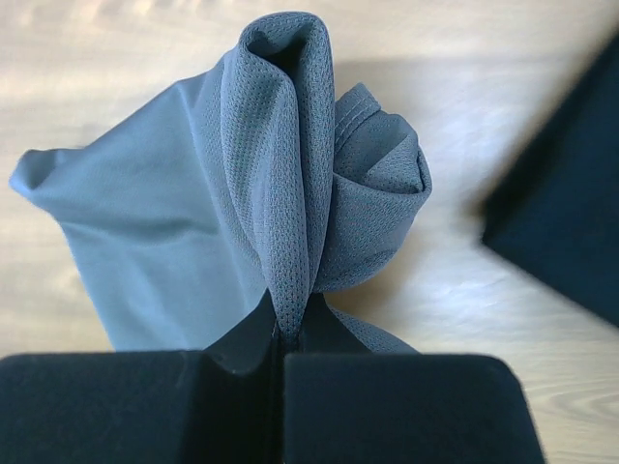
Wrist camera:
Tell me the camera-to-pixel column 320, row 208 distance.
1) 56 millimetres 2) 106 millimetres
2
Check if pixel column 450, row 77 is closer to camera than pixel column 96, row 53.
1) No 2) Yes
2
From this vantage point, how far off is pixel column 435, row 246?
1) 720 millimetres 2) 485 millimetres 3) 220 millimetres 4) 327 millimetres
3
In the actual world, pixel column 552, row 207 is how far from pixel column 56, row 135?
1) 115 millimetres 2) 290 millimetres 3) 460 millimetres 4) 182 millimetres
2
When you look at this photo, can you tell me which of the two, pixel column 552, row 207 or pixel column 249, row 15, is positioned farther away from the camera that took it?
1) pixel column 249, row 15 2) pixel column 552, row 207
1
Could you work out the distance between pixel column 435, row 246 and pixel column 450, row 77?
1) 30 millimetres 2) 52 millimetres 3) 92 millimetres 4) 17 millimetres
3
